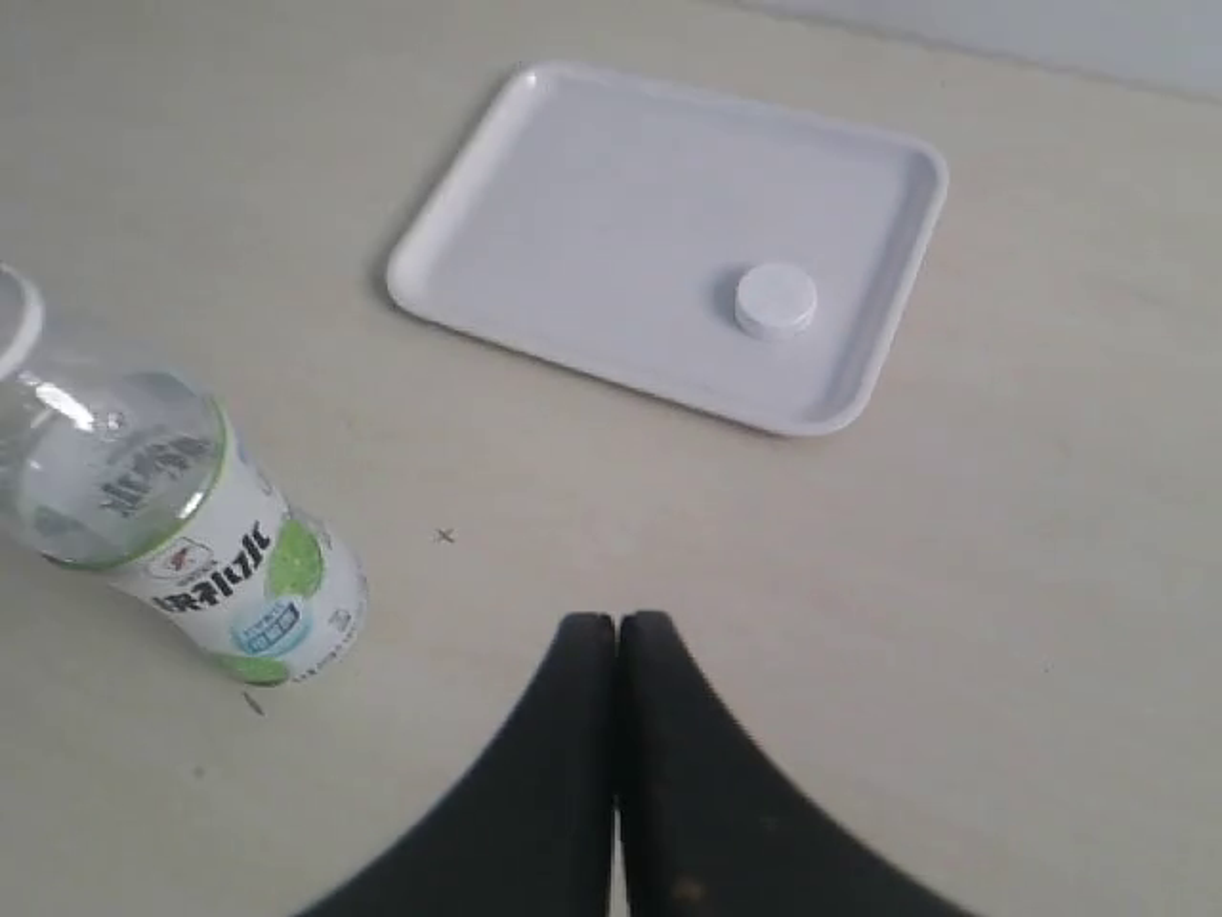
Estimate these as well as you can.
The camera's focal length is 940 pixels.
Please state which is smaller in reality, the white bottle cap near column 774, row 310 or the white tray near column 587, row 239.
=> the white bottle cap
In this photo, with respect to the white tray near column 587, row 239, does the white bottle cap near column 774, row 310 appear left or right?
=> right
